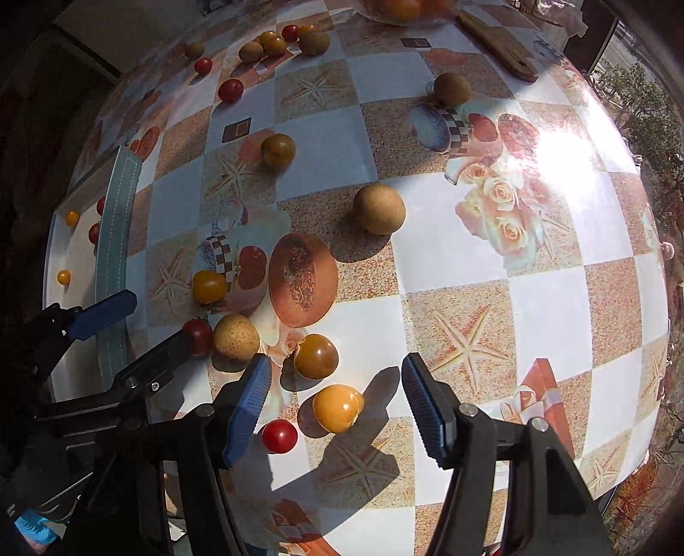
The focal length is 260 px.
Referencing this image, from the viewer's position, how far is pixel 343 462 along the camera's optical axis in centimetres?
13.1

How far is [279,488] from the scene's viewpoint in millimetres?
137

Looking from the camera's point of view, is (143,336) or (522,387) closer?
(522,387)

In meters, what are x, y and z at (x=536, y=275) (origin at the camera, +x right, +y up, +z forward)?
(0.114, 0.009, 0.117)

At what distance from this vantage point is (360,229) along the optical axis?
141mm

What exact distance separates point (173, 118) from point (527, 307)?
345 millimetres

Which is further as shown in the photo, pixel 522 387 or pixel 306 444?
pixel 306 444

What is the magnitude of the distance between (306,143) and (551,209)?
0.164 m

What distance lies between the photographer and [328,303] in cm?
14.1

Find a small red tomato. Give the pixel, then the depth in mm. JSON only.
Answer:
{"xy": [279, 436], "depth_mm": 125}

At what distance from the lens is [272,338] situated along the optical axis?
0.147 m

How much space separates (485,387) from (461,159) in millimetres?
132

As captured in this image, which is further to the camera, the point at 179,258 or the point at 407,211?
the point at 179,258

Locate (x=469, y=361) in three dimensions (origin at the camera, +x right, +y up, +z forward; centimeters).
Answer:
(7.1, -3.7, 12.3)

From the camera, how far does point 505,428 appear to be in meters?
0.064

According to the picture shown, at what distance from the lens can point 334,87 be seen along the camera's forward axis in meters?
0.154

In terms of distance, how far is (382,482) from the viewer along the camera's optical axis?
12.5 centimetres

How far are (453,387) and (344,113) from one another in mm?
183

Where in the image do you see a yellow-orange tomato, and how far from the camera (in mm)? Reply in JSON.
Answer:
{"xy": [337, 408], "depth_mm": 115}
